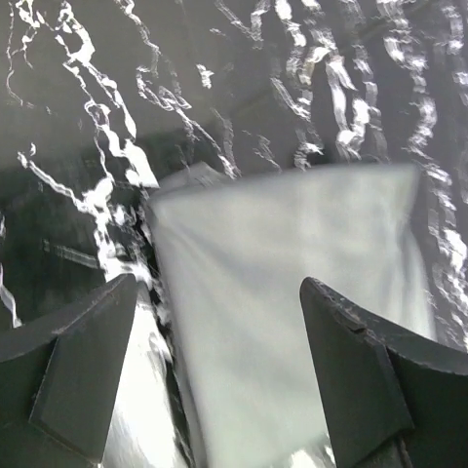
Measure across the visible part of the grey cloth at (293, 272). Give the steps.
Physical size: about 18.9 cm
Edge pixels: (280, 175), (316, 440)
Size in pixels = sqrt((316 - 280)^2 + (440 - 175)^2) = 267 px
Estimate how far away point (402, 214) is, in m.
0.34
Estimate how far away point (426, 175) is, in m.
0.39
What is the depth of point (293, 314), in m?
0.26
